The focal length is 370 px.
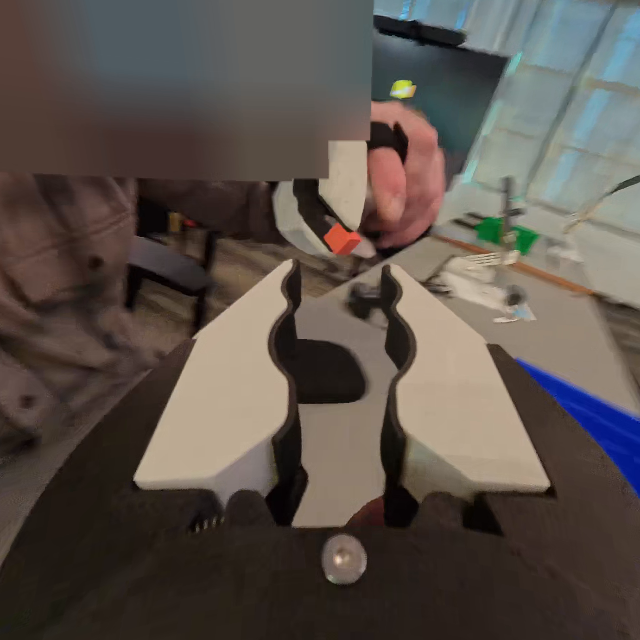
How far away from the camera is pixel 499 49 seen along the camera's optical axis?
385.2 cm

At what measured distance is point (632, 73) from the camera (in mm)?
3578

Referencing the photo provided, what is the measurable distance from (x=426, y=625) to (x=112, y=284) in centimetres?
39.2

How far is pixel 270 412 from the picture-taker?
0.250 feet

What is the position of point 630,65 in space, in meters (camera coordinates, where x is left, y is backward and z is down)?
(-3.256, -3.564, -2.661)

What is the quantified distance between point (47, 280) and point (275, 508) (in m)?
0.28

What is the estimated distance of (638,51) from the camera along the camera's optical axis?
3504 mm

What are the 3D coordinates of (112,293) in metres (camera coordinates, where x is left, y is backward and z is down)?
(0.199, -0.375, -0.028)

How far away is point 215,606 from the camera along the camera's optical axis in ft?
0.16

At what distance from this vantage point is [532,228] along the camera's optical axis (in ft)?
14.23

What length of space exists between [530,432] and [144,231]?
1692 mm

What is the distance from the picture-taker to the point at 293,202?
19.4 centimetres

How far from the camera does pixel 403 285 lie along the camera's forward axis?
0.376 ft
